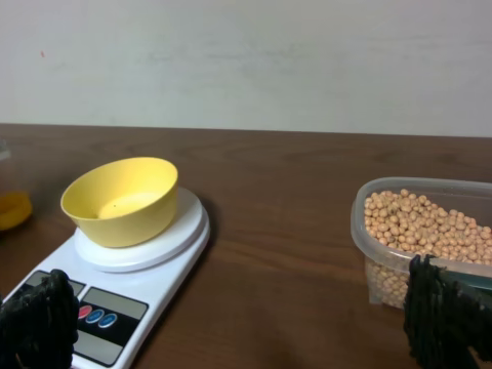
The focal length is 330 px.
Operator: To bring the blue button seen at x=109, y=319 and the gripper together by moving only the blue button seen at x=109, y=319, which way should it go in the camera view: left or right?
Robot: right
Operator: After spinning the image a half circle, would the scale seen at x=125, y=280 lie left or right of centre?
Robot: right
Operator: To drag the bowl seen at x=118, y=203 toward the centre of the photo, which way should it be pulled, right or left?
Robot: right
